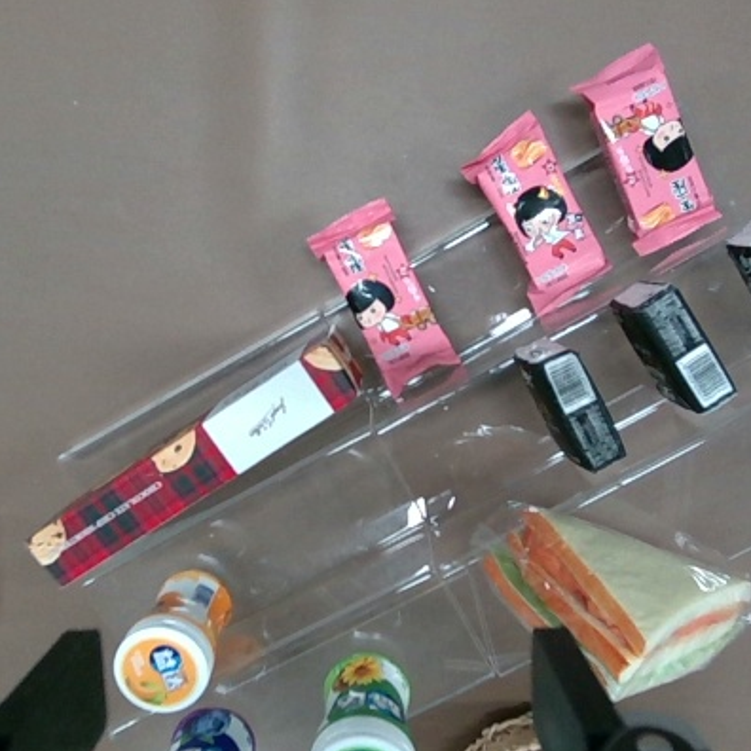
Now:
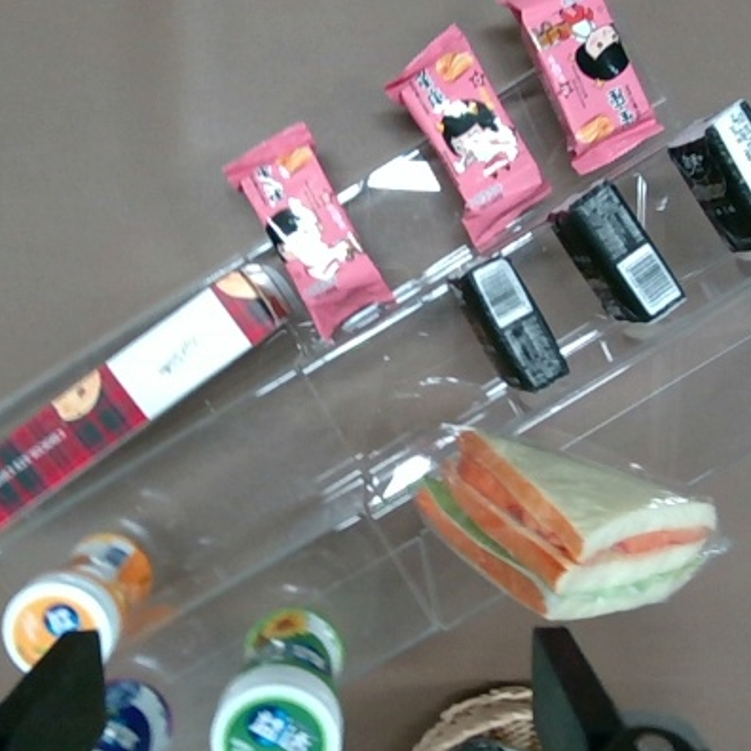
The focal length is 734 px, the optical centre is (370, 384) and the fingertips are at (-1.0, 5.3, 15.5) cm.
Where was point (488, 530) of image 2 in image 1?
[555, 611]
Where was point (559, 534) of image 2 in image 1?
[621, 627]
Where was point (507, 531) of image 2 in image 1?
[573, 616]
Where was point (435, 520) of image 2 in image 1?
[500, 586]
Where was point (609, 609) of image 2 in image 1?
[658, 684]
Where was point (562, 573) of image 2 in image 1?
[625, 666]
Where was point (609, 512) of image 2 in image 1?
[666, 610]
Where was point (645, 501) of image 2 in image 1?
[694, 592]
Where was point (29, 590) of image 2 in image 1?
[137, 632]
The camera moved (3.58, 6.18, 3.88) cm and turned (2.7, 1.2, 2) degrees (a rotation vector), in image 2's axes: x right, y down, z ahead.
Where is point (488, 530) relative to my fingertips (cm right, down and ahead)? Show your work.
Match in image 1: (555, 611)
Lens distortion: small
Corrected for the turn = (555, 611) rotated by (-2.7, -1.2, -2) degrees = (550, 642)
Parallax in y = 642 - 530 = 112 px
Pixels from centre = 642 - 384 = 258 px
Depth = (focal length * move down - pixels from centre * move ahead) / parallax = (734 * 6.18 - 258 * 3.88) / 112 = (4536.12 - 1001.04) / 112 = 3535.08 / 112 = 31.6 cm
Right of the camera = (x - centre x) * depth / focal length = (488 - 370) * 31.6 / 734 = 5.1 cm
Down from the camera = (y - centre y) * depth / focal length = (530 - 384) * 31.6 / 734 = 6.3 cm
Offset = (right, down, depth) - fingertips = (5.1, 6.3, 31.6) - (-1.0, 5.3, 15.5) = (6.1, 1.0, 16.1) cm
Would the fingertips close on that exact spot? no
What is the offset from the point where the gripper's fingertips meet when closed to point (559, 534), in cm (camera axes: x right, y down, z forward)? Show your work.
Match in image 1: (621, 627)
Lens distortion: small
Corrected for the turn = (621, 627) rotated by (-2.7, -1.2, -2) degrees = (617, 655)
Parallax in y = 655 - 534 = 121 px
Pixels from centre = 655 - 384 = 271 px
Depth = (focal length * move down - pixels from centre * move ahead) / parallax = (734 * 6.18 - 271 * 3.88) / 121 = (4536.12 - 1051.48) / 121 = 3484.64 / 121 = 28.8 cm
Right of the camera = (x - centre x) * depth / focal length = (559 - 370) * 28.8 / 734 = 7.4 cm
Down from the camera = (y - centre y) * depth / focal length = (534 - 384) * 28.8 / 734 = 5.9 cm
Offset = (right, down, depth) - fingertips = (7.4, 5.9, 28.8) - (-1.0, 5.3, 15.5) = (8.4, 0.6, 13.3) cm
Would the fingertips close on that exact spot? no
